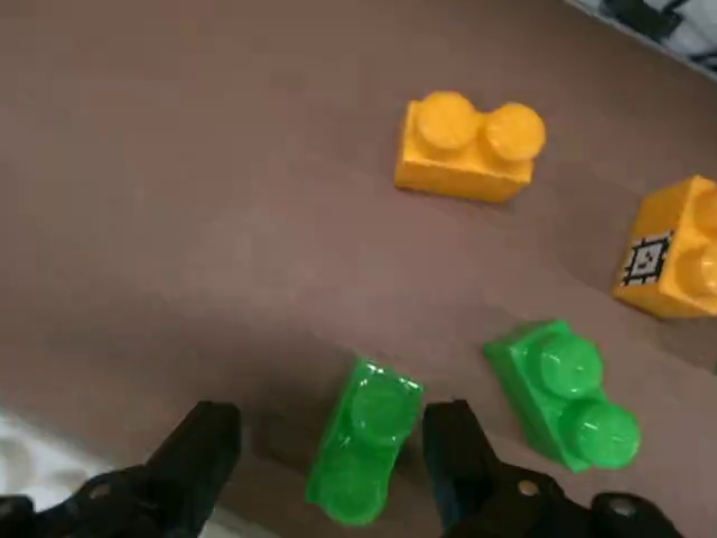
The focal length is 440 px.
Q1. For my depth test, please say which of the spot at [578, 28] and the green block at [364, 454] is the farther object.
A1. spot at [578, 28]

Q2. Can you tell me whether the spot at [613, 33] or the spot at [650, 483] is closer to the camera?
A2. spot at [650, 483]

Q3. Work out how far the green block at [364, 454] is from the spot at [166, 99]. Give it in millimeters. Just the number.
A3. 209

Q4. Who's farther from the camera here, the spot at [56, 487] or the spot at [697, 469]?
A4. spot at [697, 469]

